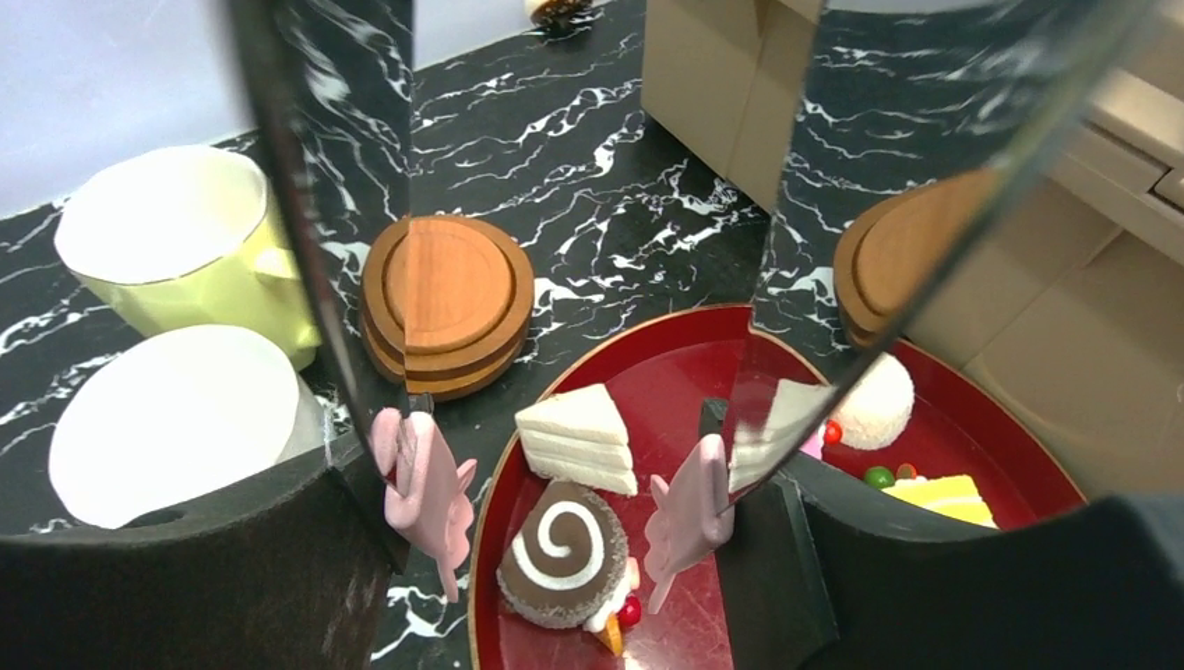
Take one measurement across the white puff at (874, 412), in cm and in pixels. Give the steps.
Real size ≈ 5.2 cm
Opposite edges: (847, 446), (908, 371)
Size in pixels = √((908 - 847)² + (446 - 371)²) = 97 px
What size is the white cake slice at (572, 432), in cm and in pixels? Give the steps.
Real size ≈ 4.5 cm
Opposite edges: (562, 394), (586, 485)
Size in pixels = √((586 - 562)² + (485 - 394)²) = 94 px
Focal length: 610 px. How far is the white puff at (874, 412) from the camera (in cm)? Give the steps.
Depth = focal length · real size / size in pixels = 610 · 5.2 / 97 = 32.7 cm
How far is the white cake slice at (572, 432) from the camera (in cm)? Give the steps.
Depth = focal length · real size / size in pixels = 610 · 4.5 / 94 = 29.2 cm
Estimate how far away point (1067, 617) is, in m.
0.041
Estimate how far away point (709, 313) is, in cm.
35.0
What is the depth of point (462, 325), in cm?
31.8
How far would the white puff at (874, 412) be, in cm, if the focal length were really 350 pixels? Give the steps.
Depth = focal length · real size / size in pixels = 350 · 5.2 / 97 = 18.8 cm
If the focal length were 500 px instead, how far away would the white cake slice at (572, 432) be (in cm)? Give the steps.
Depth = focal length · real size / size in pixels = 500 · 4.5 / 94 = 23.9 cm
